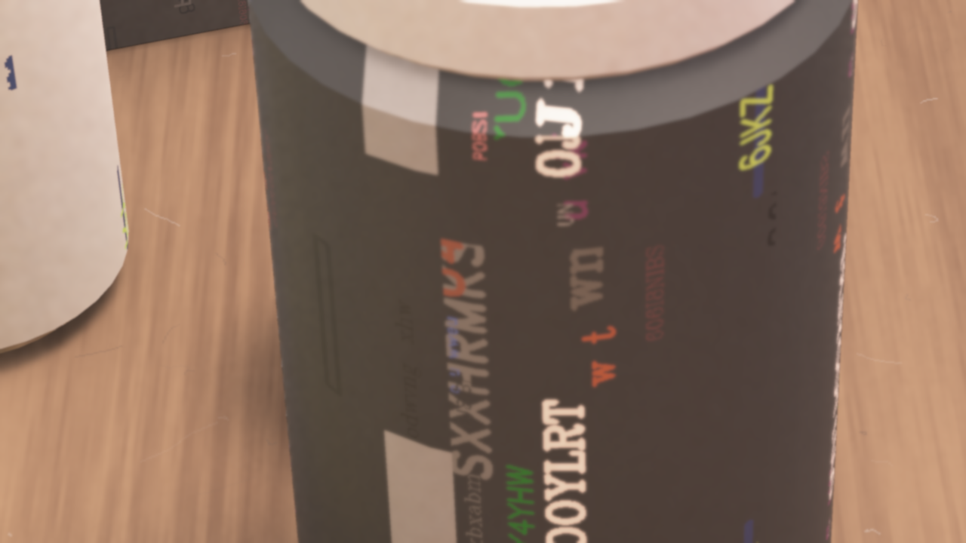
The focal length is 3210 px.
<question>Check: point (275, 6) nearer than 20 cm to camera?</question>
<answer>No</answer>
<question>How far does the camera sit from point (111, 62)?</question>
<answer>About 66.5 cm</answer>
<question>Which sits closer to the camera, point (644, 431) or point (124, 307), in this frame?</question>
<answer>Point (644, 431)</answer>
<question>Determine whether point (587, 450) is located at a distance greater than 92 cm from the camera.</question>
<answer>No</answer>
<question>camera to point (279, 383) distance pls</question>
<answer>About 58.3 cm</answer>
